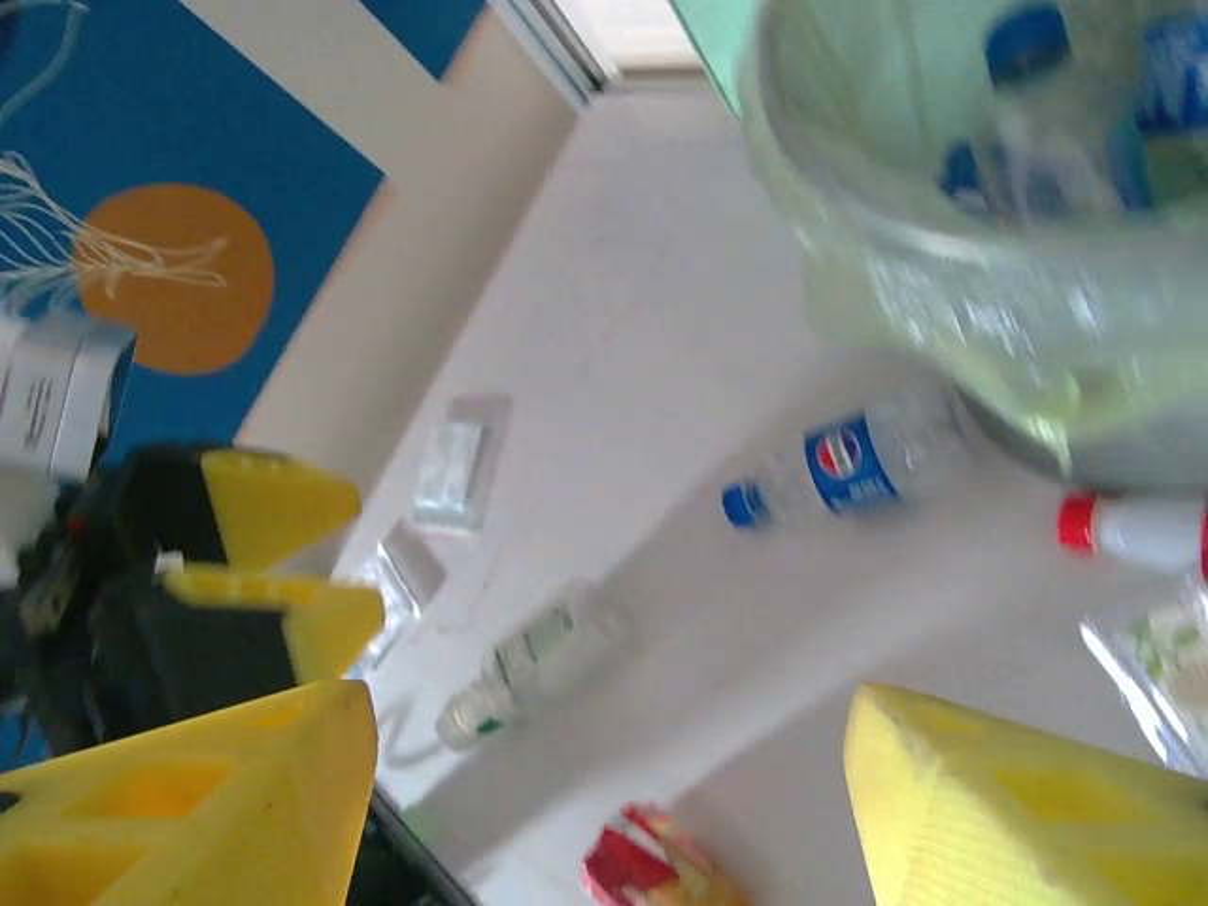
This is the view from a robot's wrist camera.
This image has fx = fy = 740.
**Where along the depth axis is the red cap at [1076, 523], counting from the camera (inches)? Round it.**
Somewhere near 15 in.

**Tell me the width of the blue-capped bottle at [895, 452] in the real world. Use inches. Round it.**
Looks like 2 in.

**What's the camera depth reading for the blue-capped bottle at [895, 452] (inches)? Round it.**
The blue-capped bottle at [895, 452] sits about 17 in away.

